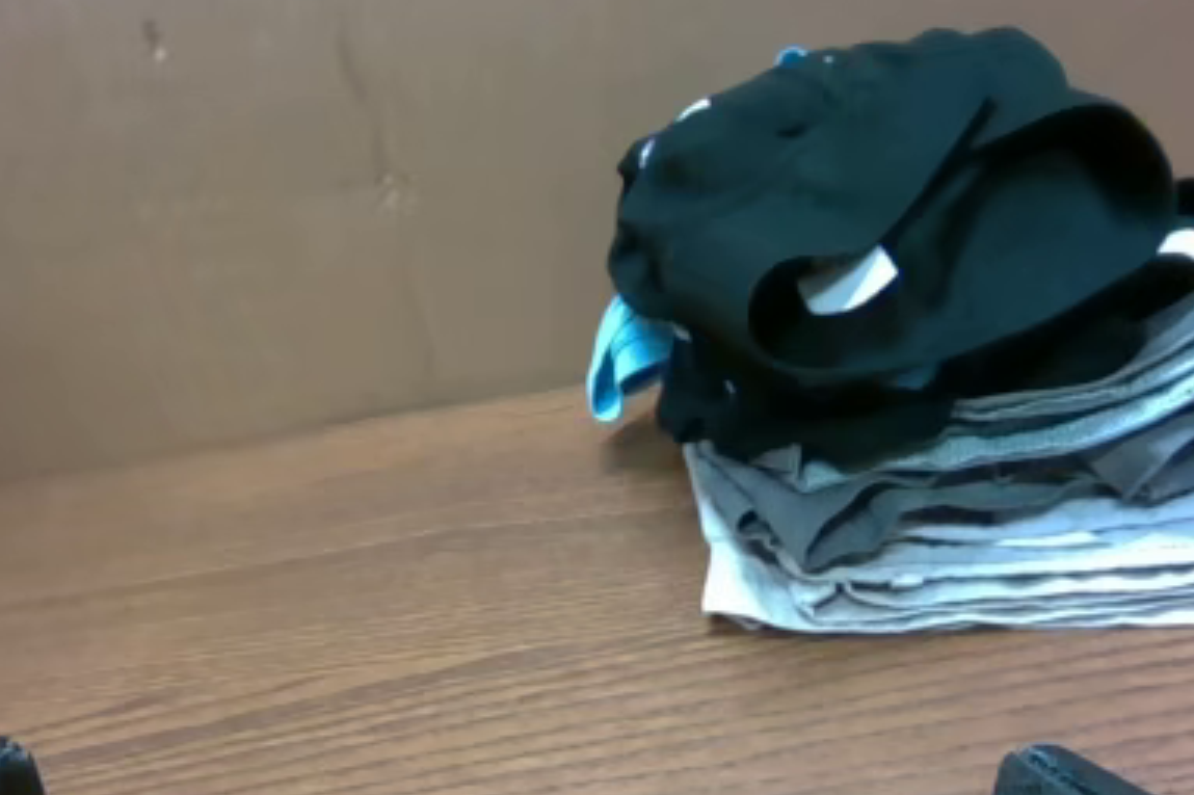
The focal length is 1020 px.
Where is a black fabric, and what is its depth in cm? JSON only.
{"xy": [921, 148], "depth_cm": 35.6}
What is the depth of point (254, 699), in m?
0.420
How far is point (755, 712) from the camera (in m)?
0.355
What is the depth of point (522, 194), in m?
0.594
